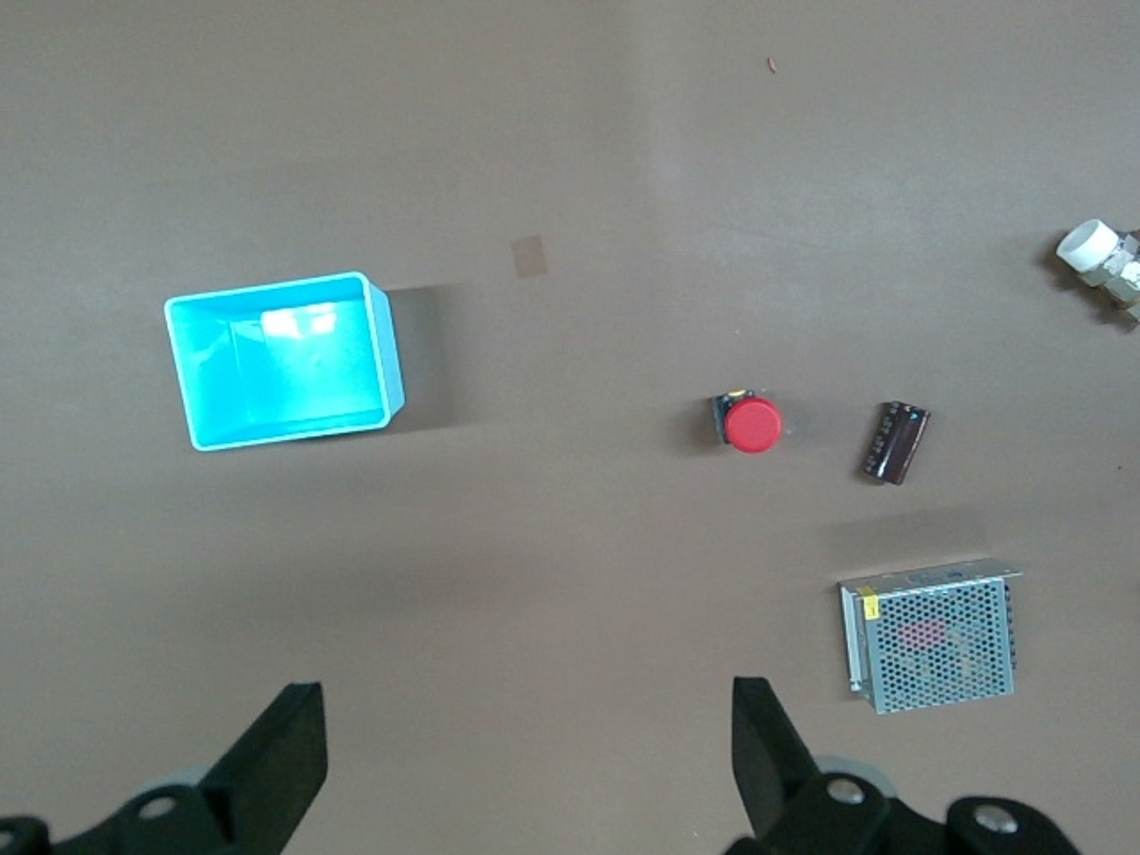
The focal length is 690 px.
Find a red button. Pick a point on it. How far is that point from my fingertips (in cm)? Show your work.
Where the fingertips would meet: pixel (532, 696), depth: about 16.4 cm
Red button: pixel (754, 426), depth: about 47.1 cm
Forward = object depth - fingertip depth = 47.1 - 16.4 = 30.7 cm
Right of the fingertips: about 13.2 cm
Down from the fingertips: about -6.8 cm
Total distance = sqrt(forward^2 + right^2 + down^2) = sqrt(30.7^2 + 13.2^2 + (-6.8)^2) = 34.1 cm
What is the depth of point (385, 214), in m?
0.531
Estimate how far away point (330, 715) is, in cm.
58.6
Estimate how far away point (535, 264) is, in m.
0.534
